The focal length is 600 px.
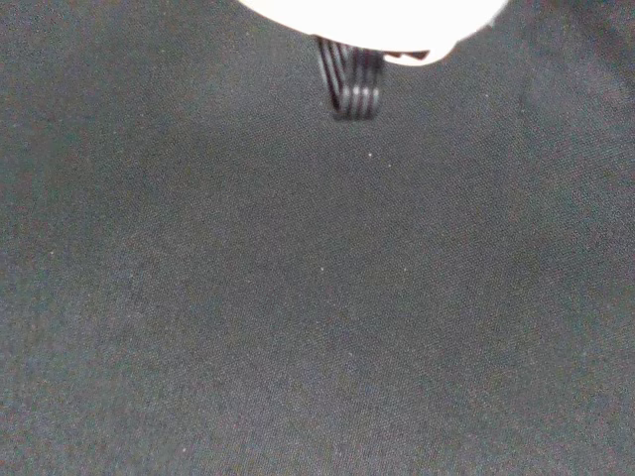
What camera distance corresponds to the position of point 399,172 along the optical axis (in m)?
0.22

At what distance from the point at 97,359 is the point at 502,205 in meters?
0.15

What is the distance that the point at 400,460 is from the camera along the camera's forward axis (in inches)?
8.20

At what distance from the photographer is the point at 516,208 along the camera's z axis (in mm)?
216

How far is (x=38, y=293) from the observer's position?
0.22 m

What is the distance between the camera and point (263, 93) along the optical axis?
224 millimetres

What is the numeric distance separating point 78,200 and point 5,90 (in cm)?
5.1

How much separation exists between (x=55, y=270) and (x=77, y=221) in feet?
0.06

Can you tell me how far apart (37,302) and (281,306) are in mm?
88

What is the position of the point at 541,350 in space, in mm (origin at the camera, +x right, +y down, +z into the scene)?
(76, 39, 211)

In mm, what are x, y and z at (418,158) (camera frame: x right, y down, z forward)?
(35, -29, 220)

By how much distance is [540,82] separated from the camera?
0.22 m

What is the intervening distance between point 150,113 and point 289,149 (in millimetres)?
53

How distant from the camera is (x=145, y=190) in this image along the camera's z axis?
8.77 inches

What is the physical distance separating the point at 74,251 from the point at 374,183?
11.1 centimetres

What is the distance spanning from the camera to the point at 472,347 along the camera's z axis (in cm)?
21.2

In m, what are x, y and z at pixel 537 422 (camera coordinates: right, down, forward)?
(0.074, 0.063, 0.208)

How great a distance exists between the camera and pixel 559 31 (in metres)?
0.22
